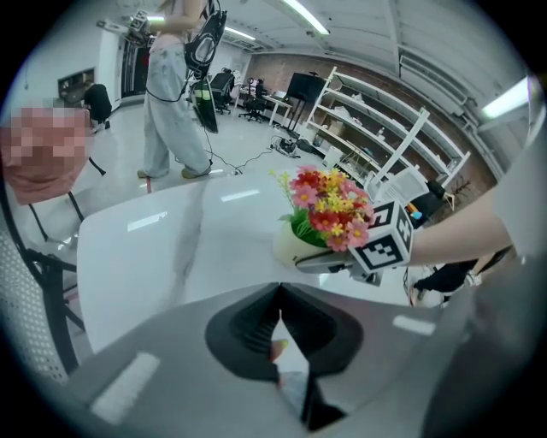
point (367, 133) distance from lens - 181 centimeters.
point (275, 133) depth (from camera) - 282 centimeters.
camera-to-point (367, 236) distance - 13 centimeters.
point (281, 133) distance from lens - 297 centimeters.
